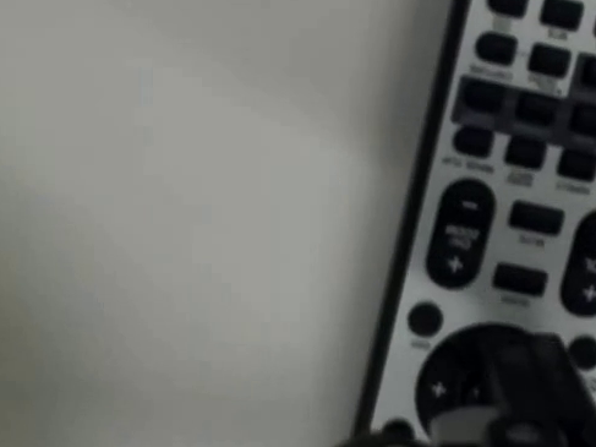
How far does the camera sit from the remote at <570, 97>? Report lengths in inches. Number only. 6.8
Can you tell how far the point at <137, 17> is from the camera? Report lengths in inches. Number only. 7.6
distance the remote at <570, 97> and the point at <405, 331>
Report lengths in inches. Number only. 2.2
The point at <508, 102> is how far from the camera? Report lengths in inches. Number only. 6.8
